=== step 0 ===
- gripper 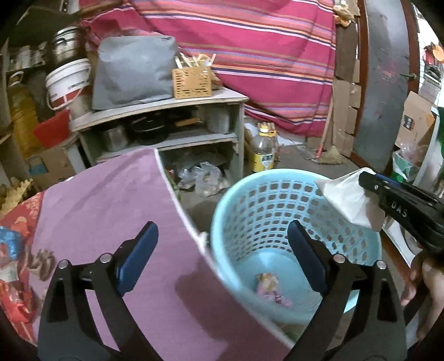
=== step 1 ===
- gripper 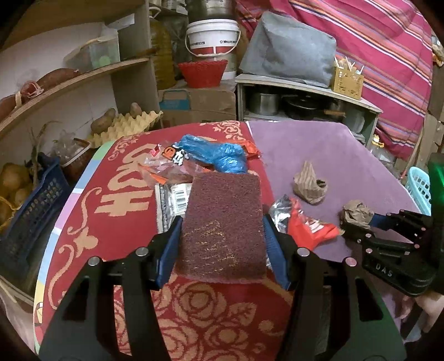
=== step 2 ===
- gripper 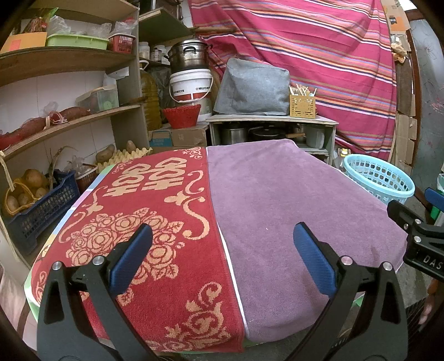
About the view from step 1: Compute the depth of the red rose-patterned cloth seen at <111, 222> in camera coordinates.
8.0 inches

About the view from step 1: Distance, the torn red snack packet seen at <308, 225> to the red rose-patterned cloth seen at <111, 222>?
9.9 inches

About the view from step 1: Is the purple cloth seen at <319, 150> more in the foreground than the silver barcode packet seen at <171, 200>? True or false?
False

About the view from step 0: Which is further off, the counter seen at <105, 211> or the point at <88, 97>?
The point at <88, 97>

